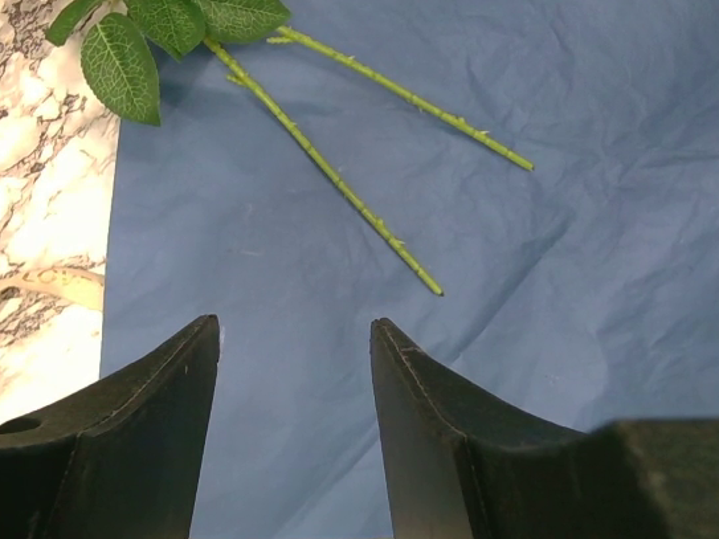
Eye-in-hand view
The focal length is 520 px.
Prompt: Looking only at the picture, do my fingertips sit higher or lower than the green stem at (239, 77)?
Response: lower

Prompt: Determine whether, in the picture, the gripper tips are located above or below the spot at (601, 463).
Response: above

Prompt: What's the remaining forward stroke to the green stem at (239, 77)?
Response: 195 mm

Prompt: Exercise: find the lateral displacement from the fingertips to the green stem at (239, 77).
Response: left by 37 mm

